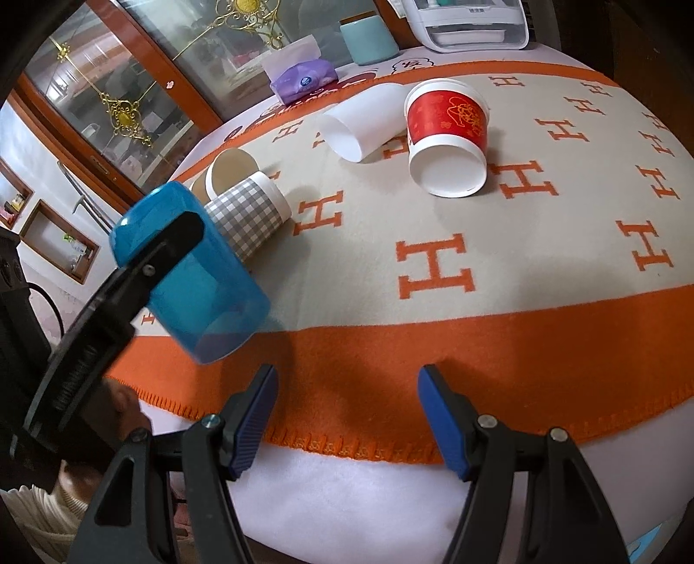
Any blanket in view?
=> yes
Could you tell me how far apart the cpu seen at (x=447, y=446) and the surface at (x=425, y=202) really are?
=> I'd need a view that shows the cpu, and this one doesn't.
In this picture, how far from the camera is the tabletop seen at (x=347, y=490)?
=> Its depth is about 0.118 m.
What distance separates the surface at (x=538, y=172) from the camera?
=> Roughly 0.153 m from the viewpoint.
